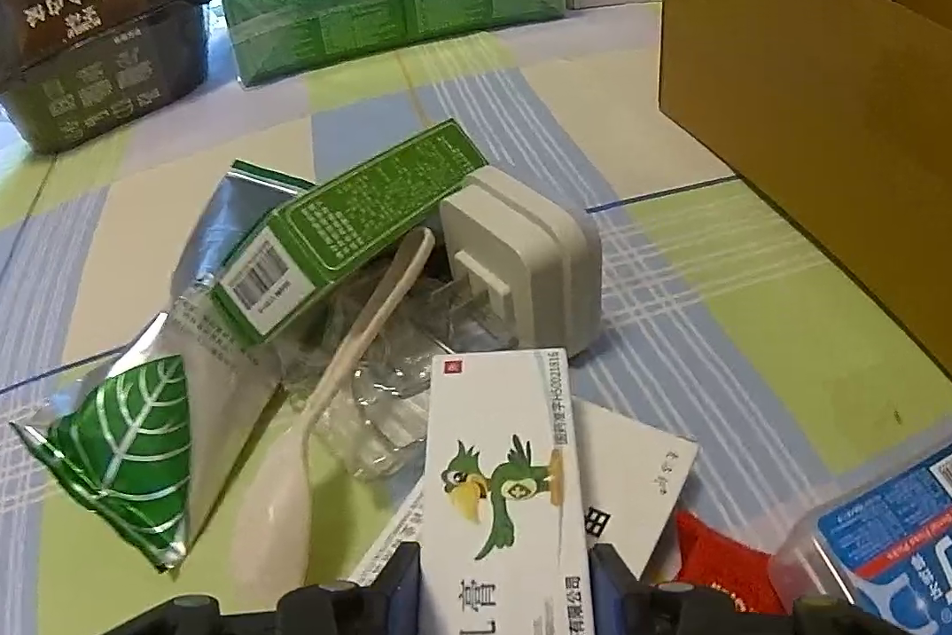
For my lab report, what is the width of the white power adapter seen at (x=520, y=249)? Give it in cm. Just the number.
4.1
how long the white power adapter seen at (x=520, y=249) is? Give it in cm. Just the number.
7.3
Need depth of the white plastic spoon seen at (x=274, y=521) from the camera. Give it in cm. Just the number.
18.5
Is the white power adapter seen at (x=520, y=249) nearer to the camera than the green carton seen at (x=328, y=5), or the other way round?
white power adapter
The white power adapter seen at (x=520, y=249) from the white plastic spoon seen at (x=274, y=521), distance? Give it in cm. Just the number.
11.5
